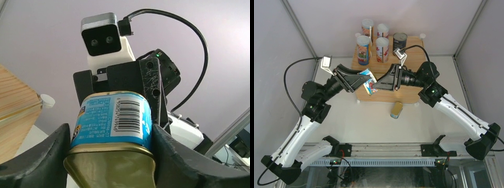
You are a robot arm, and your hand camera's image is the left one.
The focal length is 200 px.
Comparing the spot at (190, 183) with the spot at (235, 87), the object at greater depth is the spot at (235, 87).
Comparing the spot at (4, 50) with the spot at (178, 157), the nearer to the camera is the spot at (178, 157).
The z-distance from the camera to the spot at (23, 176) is 60 mm.
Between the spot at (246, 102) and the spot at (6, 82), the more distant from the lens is the spot at (246, 102).
